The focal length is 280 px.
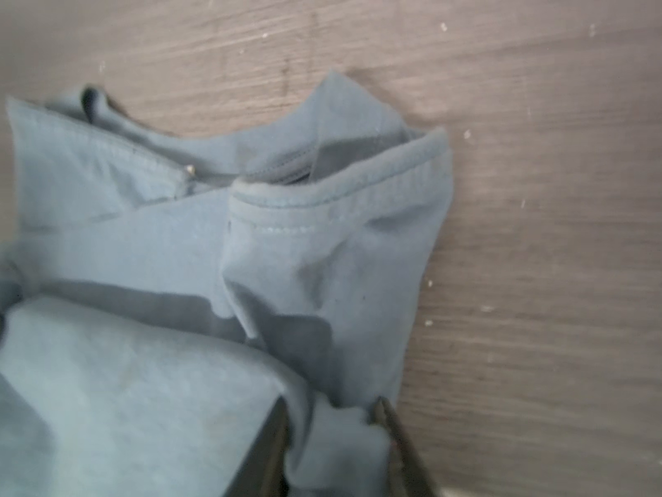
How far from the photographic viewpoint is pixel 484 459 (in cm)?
9.5

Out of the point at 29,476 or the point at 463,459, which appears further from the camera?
the point at 29,476

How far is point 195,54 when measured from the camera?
155 millimetres

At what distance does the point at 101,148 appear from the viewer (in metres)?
0.15

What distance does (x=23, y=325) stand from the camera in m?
0.13

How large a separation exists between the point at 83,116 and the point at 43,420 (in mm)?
147

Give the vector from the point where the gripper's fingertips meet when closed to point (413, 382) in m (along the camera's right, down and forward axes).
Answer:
(0.030, -0.003, 0.011)

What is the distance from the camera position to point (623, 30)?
99 mm

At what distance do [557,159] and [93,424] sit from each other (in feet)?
0.65

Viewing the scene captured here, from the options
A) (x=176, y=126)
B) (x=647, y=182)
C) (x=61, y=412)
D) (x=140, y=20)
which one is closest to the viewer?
(x=647, y=182)

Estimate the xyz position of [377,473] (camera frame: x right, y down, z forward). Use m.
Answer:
(0.011, 0.048, 0.062)

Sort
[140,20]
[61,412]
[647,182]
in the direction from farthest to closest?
[140,20] > [61,412] > [647,182]

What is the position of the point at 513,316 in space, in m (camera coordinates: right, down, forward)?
(0.066, 0.023, 0.098)

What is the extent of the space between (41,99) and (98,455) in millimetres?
206

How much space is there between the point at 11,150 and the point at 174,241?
14.7 centimetres

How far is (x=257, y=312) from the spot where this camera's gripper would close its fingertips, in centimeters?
4.3

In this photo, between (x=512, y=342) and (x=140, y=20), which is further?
(x=140, y=20)

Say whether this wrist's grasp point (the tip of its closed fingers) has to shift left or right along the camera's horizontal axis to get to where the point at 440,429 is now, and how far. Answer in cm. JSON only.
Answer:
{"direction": "right", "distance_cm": 3.8}

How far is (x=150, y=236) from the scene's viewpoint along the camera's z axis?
0.439 ft

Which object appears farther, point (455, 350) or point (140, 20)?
point (140, 20)

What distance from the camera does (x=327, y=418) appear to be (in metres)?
0.07

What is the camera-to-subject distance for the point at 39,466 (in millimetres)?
119

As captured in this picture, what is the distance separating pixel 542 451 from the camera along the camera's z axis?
0.297 feet

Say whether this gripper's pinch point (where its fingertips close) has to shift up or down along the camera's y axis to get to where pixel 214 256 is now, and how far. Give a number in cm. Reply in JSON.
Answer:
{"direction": "up", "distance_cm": 4.8}

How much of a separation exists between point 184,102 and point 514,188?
16.4 cm

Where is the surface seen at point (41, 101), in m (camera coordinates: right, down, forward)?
(-0.185, -0.088, 0.186)

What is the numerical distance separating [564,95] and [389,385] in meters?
0.12
